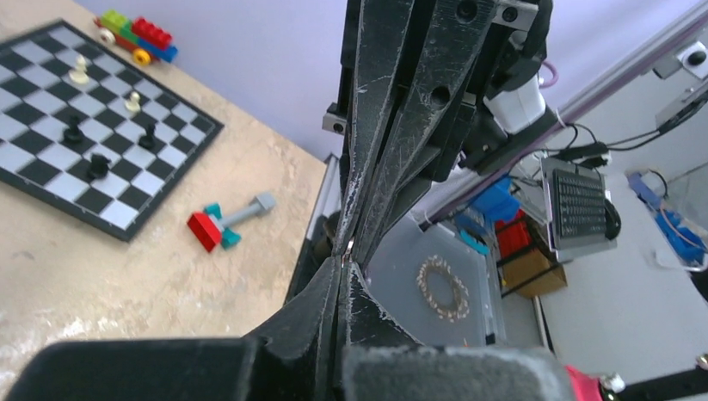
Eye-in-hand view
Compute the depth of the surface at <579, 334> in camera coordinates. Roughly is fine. around 2.38 meters
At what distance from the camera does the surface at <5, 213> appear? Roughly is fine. around 0.46 meters
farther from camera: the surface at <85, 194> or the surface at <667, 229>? the surface at <667, 229>
